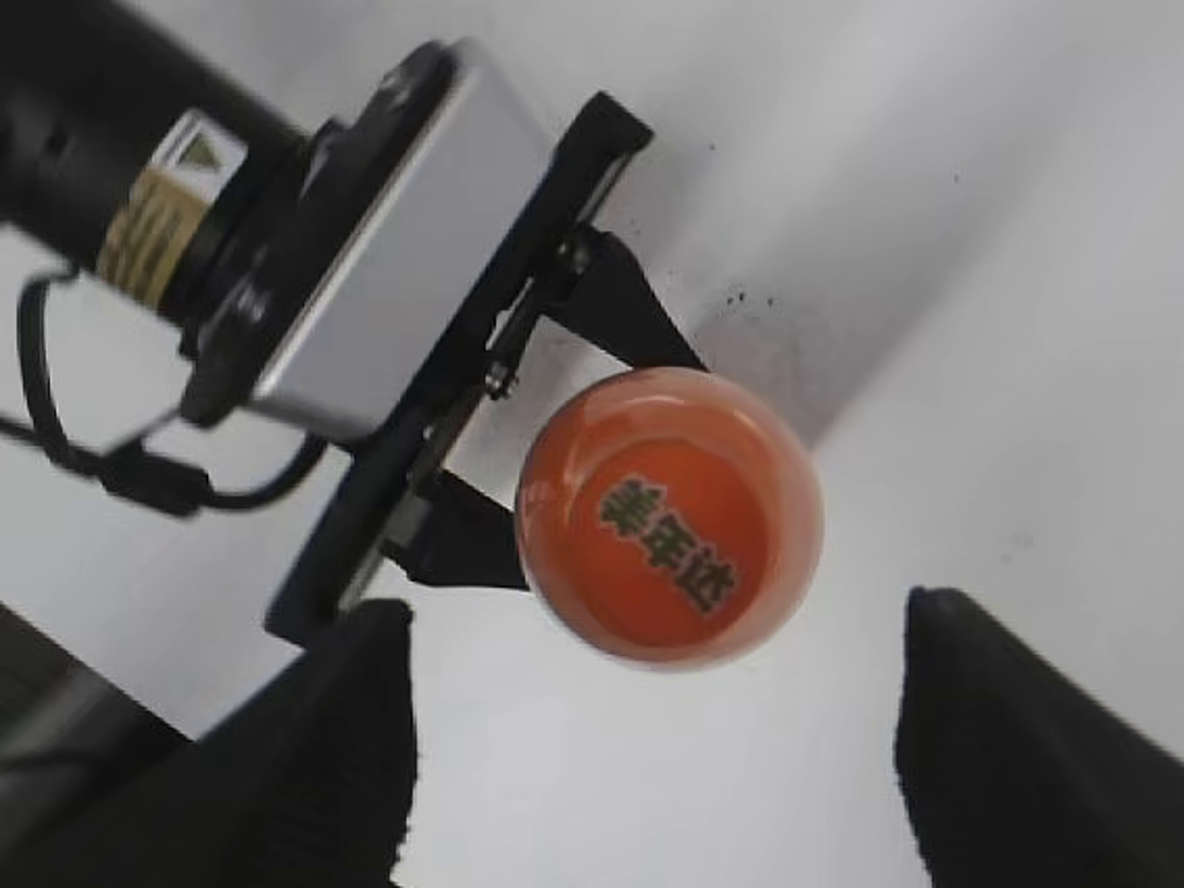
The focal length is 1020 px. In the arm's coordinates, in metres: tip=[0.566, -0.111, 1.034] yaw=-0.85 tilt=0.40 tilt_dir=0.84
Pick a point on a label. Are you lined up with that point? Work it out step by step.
Label: at (196, 161)
Spot straight below the gripper: (685, 508)
Offset right in the picture ≈ -0.109 m
Offset up in the picture ≈ 0.091 m
Picture right, in the arm's axes = (cos(yaw), sin(yaw)) = (cos(-0.85), sin(-0.85)) = (0.660, -0.751)
Picture up, in the arm's axes = (-sin(yaw), cos(yaw)) = (0.751, 0.660)
Move = offset right × picture right + offset up × picture up = -0.109 × (0.660, -0.751) + 0.091 × (0.751, 0.660) = (-0.004, 0.142) m
New position = tip + move = (0.566, -0.111) + (-0.004, 0.142) = (0.562, 0.031) m
Distance to move = √((-0.004)² + 0.142²) = 0.142 m
Lined up (within 0.02 m)? 0.142 ≥ 0.02, so no
